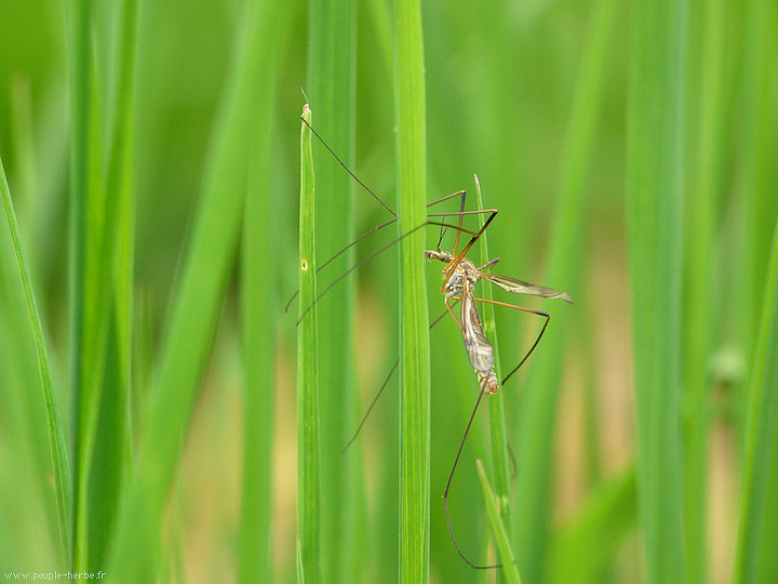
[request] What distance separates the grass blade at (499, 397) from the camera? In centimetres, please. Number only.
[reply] 10.5
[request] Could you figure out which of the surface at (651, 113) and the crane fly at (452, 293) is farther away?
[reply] crane fly at (452, 293)
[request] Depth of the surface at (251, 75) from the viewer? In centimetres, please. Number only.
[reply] 10.7
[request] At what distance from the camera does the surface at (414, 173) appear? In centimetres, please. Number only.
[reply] 9.6
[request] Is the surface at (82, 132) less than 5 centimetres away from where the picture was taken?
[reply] No
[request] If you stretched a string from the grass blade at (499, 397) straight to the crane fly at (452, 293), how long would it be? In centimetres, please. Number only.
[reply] 3.7
